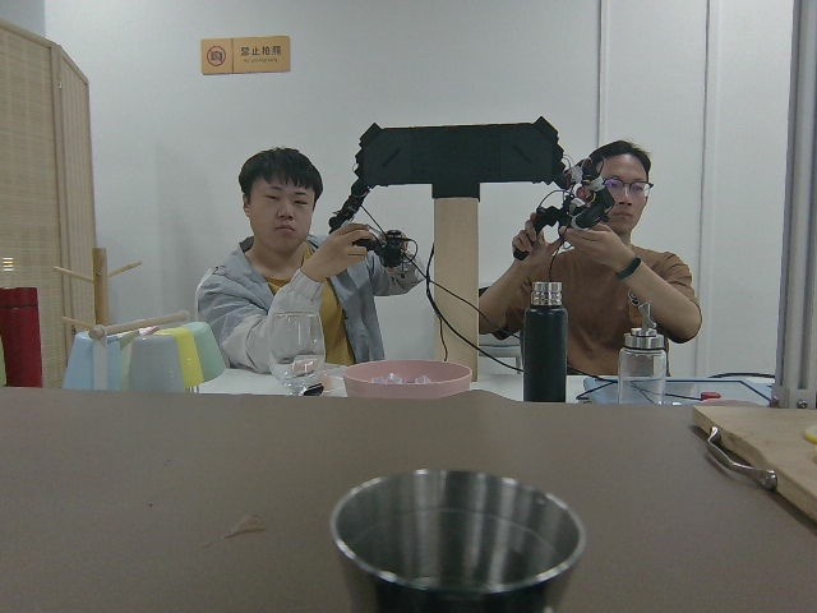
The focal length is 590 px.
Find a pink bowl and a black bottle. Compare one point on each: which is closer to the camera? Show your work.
Pink bowl: pixel (449, 383), depth: about 82.0 cm
Black bottle: pixel (545, 316), depth: about 96.8 cm
Comparison: 82.0 < 96.8
Closer to the camera: pink bowl
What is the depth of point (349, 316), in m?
1.591
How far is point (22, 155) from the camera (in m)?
1.695
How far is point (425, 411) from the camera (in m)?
0.637
